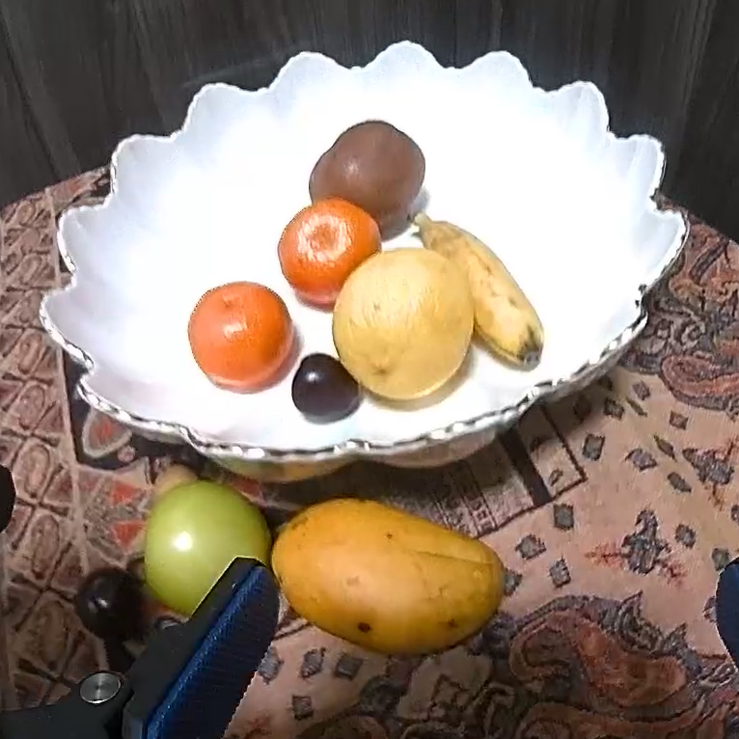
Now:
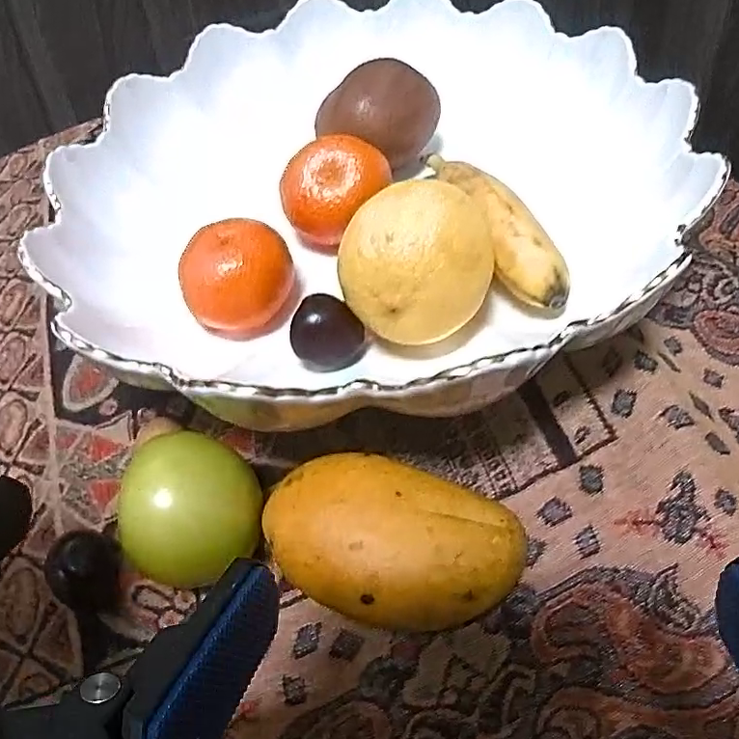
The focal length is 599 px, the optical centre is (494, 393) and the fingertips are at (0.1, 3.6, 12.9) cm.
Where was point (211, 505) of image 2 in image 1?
[225, 546]
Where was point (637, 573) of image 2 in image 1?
[604, 600]
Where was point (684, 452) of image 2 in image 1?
[648, 491]
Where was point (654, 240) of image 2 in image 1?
[620, 301]
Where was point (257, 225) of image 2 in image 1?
[258, 288]
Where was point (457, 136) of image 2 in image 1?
[442, 192]
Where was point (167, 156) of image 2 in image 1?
[172, 213]
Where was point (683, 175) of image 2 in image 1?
[648, 232]
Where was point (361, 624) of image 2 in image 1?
[360, 648]
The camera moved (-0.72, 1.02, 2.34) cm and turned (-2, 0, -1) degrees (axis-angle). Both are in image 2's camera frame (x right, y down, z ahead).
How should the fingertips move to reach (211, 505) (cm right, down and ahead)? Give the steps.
Match in image 1: (225, 546)
Lens distortion: too large to triangulate
Depth by eye ~ 15.1 cm
Right of the camera ~ -7.9 cm
Down from the camera ~ 3.1 cm
From the fingertips = (right, down, depth) - fingertips = (-7.9, 3.1, 15.1) - (0.1, 3.6, 12.9) = (-8.0, -0.5, 2.2) cm
Would closing now pinch that exact spot? no
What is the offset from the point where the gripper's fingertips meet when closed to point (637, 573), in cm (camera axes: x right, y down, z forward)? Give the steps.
Match in image 1: (604, 600)
Lens distortion: small
Corrected for the turn = (604, 600) rotated by (2, 0, 1) degrees = (599, 579)
Disparity in x = 599 - 637 = -38 px
Pixels from centre = 599 - 494 = 105 px
Depth = (focal length * move right - pixels from centre * move ahead) / disparity = (599 * (-0.72) - 105 * 2.34) / (-38) = (-431.28 - 245.7) / (-38) = -676.98 / (-38) = 17.8 cm
Right of the camera ~ 4.5 cm
Down from the camera ~ 5.6 cm
From the fingertips = (right, down, depth) - fingertips = (4.5, 5.6, 17.8) - (0.1, 3.6, 12.9) = (4.4, 2.0, 4.9) cm
Would closing now pinch that exact spot? no
